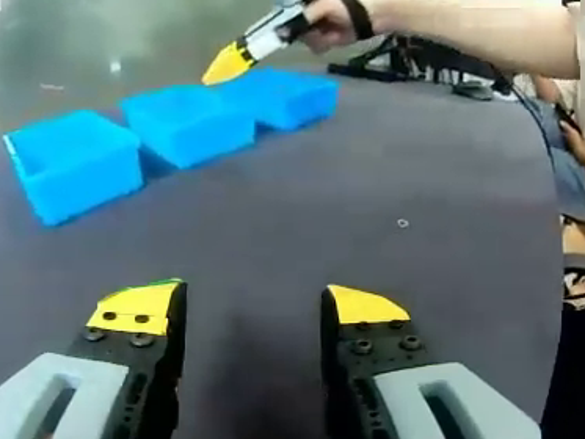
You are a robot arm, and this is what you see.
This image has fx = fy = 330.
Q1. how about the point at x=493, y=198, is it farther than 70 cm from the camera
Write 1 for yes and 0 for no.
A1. 0

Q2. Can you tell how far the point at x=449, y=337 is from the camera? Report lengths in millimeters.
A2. 171 mm

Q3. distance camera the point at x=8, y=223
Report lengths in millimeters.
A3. 227 mm

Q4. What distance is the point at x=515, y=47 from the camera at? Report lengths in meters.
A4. 0.249 m

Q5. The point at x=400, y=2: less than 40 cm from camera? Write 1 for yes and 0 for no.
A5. 1

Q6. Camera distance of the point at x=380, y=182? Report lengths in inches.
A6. 12.7 in

